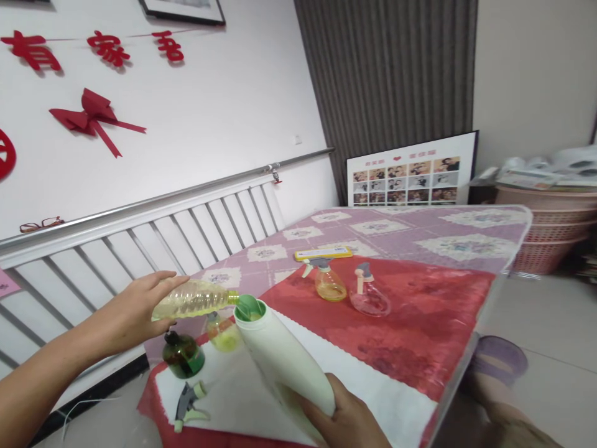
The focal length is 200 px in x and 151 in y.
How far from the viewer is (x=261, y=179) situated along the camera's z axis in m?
1.182

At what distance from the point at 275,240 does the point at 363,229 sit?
0.424 metres

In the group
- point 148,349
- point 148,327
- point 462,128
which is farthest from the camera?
point 462,128

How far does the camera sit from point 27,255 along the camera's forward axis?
1.202 ft

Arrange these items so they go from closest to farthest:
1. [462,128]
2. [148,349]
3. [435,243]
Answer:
[148,349] → [435,243] → [462,128]

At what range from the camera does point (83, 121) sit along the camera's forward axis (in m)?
0.467

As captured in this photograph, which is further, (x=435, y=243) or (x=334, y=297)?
(x=435, y=243)

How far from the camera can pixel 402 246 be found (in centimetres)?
95.8

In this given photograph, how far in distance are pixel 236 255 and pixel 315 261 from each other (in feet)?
1.831

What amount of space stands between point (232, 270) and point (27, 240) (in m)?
0.801

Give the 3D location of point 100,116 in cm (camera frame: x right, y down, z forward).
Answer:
(-71.2, -54.8, 52.3)

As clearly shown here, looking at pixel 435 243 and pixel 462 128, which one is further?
pixel 462 128

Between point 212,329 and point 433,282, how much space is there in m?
0.624

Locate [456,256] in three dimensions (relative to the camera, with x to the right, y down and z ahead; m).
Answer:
(0.452, 0.136, 0.855)

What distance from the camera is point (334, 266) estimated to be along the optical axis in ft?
2.727

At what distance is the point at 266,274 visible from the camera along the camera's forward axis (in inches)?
32.45

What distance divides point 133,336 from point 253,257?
2.657 feet

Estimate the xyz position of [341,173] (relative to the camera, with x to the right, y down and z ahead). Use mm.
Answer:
(293, -514, 1775)

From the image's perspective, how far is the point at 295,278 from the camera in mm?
783

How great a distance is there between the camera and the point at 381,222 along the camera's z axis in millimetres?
1206

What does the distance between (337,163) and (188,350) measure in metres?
1.780

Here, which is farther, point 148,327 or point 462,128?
point 462,128

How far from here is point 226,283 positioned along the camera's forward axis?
30.66 inches
